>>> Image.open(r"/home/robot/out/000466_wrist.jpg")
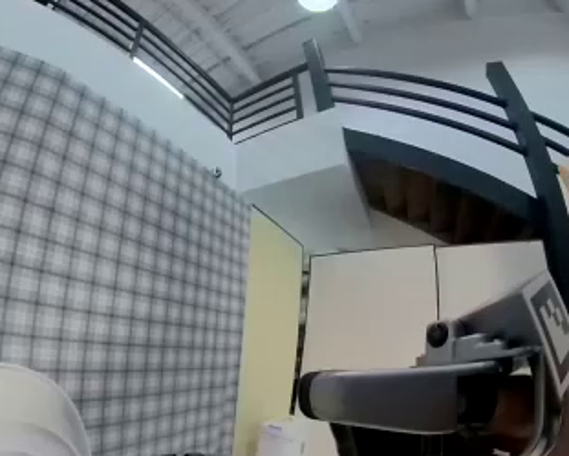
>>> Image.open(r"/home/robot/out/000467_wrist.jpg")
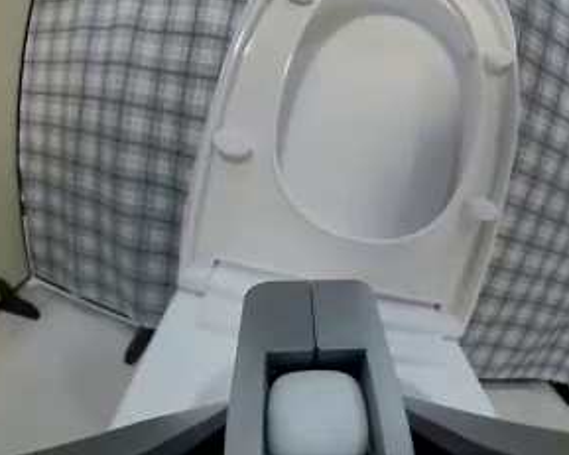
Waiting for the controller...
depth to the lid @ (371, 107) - 0.35 metres.
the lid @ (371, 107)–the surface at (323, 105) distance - 0.06 metres.
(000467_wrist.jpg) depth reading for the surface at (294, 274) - 0.34 metres.
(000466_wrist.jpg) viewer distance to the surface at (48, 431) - 0.24 metres.
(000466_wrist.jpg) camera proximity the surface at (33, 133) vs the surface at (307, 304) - The surface at (33, 133).
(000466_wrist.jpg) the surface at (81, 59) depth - 1.32 metres.
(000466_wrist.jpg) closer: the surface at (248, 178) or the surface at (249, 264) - The surface at (249, 264).
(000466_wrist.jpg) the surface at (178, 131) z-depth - 1.97 metres.
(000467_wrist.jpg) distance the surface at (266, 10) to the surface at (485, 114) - 0.27 metres.
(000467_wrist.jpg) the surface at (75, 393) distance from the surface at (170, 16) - 0.85 metres.
